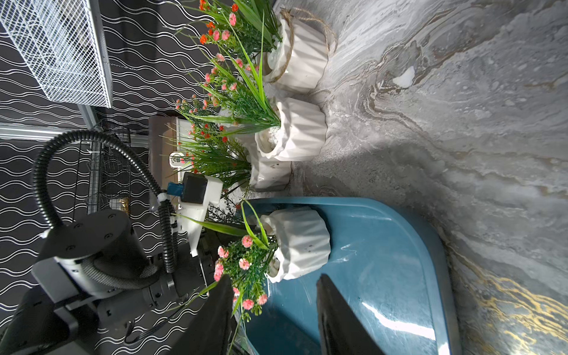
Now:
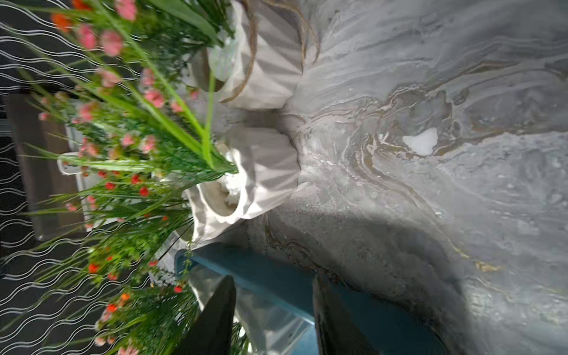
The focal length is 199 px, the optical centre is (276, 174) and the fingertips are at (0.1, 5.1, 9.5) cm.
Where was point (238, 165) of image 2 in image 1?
[280, 111]
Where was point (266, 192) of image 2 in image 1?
[298, 132]
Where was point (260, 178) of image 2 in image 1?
[294, 121]
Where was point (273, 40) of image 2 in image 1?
[305, 38]
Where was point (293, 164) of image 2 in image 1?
[322, 122]
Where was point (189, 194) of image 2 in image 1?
[250, 148]
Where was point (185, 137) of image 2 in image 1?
[250, 85]
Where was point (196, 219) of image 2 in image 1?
[253, 167]
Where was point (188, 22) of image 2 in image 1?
[257, 28]
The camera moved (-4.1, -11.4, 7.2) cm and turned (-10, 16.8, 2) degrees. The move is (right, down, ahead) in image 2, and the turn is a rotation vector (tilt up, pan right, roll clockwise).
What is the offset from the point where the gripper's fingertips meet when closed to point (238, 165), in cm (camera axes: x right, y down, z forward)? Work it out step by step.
Same point in image 1: (280, 111)
Lens distortion: small, but non-square pixels can throw off triangulation
Estimated depth ~ 16.6 cm
Right of the camera = (x - centre x) * depth / focal length = (238 - 276) * 16.6 / 199 = -3.2 cm
Down from the camera = (y - centre y) * depth / focal length = (165 - 174) * 16.6 / 199 = -0.8 cm
Offset = (right, down, depth) - fingertips = (-3.2, -0.8, 16.6) - (0.1, 5.1, 9.5) = (-3.3, -5.9, 7.1) cm
If I closed now, would that point be between the fingertips? no
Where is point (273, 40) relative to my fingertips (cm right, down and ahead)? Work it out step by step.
Same point in image 1: (305, 38)
Lens distortion: small, but non-square pixels can throw off triangulation
Estimated depth ~ 16.1 cm
Right of the camera ~ -0.2 cm
Down from the camera ~ -10.1 cm
Offset = (right, down, depth) - fingertips = (-0.2, -10.1, 16.1) - (0.1, 5.1, 9.5) = (-0.3, -15.2, 6.6) cm
If I closed now, would that point be between the fingertips? no
